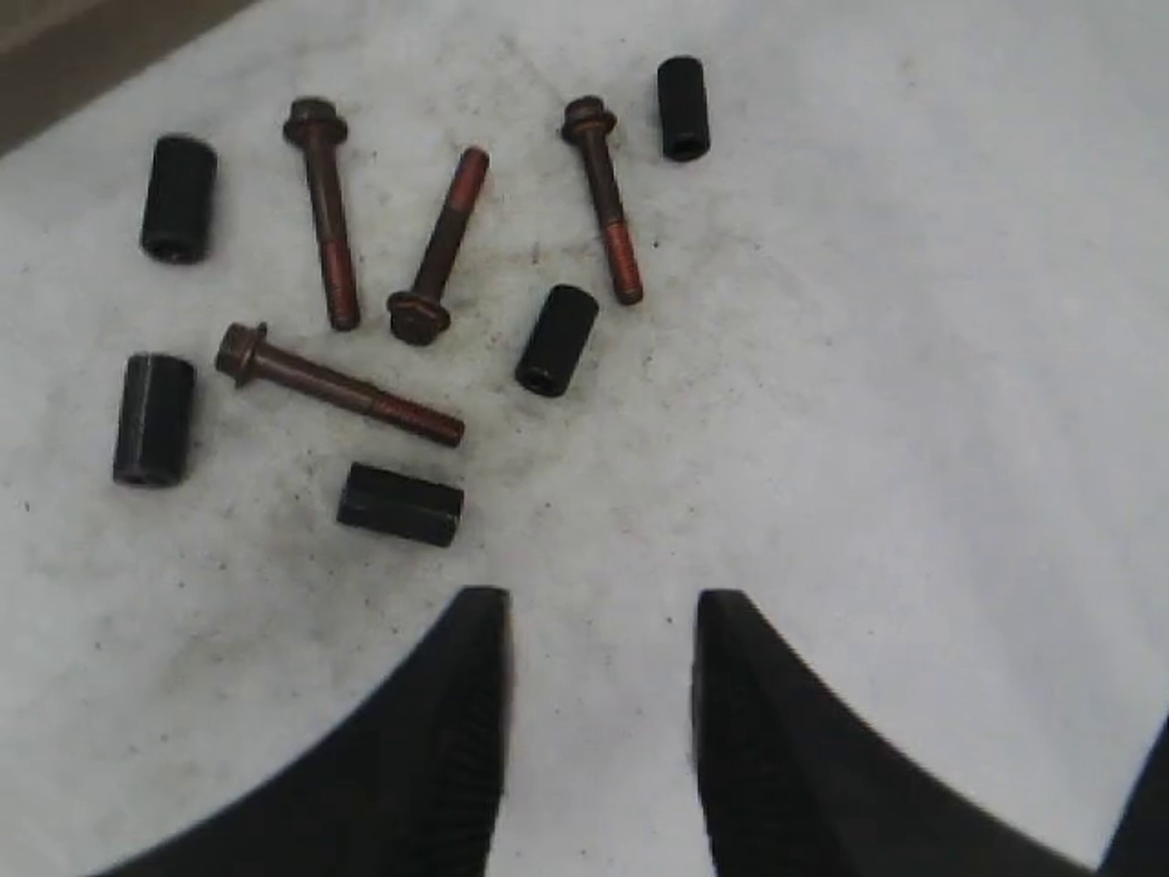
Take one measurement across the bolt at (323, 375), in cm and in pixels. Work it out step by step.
Physical size ≈ 6.4 cm
Opposite edges: (219, 345), (433, 408)
Size in pixels = sqrt((433 - 219)^2 + (408 - 345)^2) = 223 px
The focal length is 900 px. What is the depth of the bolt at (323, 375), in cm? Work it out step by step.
Depth = focal length * physical size / size in pixels = 900 * 6.4 / 223 = 25.8 cm
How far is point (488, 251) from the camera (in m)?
0.305
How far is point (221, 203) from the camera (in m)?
0.283
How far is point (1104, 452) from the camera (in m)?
0.355
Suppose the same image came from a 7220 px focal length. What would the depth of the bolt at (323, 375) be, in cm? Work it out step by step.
Depth = focal length * physical size / size in pixels = 7220 * 6.4 / 223 = 207.2 cm
